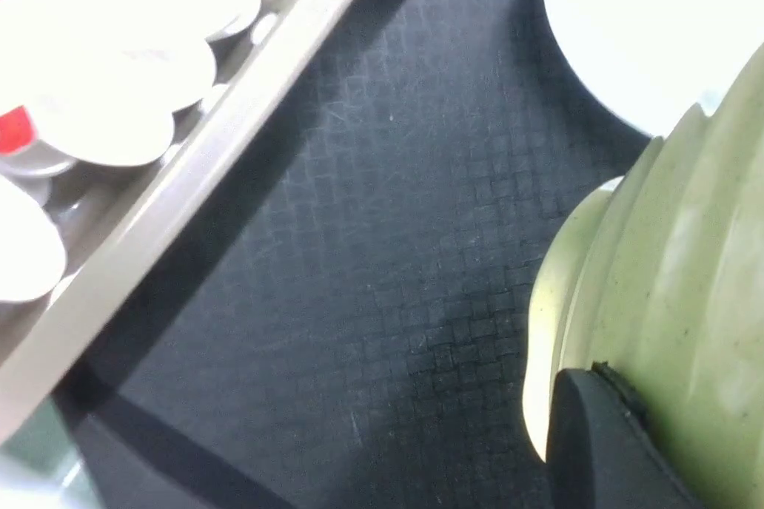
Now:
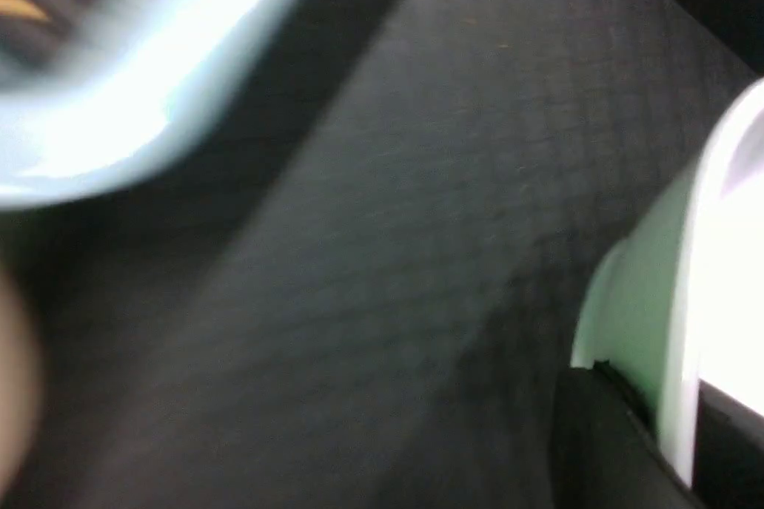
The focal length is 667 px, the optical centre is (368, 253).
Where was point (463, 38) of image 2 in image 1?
out of view
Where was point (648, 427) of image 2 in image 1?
on the gripper
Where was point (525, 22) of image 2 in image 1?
out of view
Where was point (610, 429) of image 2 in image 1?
on the gripper
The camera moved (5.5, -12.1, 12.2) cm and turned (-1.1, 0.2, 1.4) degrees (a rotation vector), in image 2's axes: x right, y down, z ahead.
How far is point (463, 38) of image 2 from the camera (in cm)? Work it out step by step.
Same point in image 1: out of view, so can't triangulate
Depth ≈ 20.4 cm
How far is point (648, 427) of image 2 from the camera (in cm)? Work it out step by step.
Same point in image 1: it moves with the camera, so can't triangulate
Depth ≈ 10.6 cm
